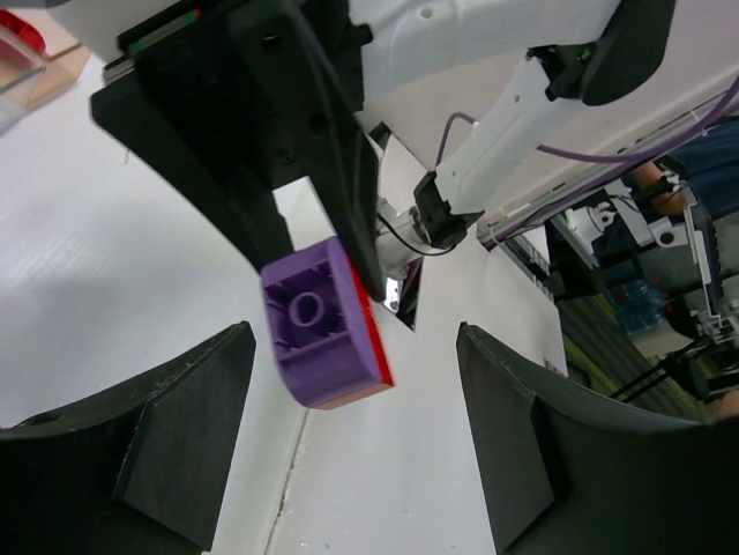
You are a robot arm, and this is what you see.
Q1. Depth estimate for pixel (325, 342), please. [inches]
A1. 6.3 in

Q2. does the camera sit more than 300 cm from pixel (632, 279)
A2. nope

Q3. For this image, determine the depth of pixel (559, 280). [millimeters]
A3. 1938 mm

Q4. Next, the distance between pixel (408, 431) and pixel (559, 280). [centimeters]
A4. 159.8 cm

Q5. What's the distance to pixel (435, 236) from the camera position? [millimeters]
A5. 585 mm

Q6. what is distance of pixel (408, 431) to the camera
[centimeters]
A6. 54.2 cm

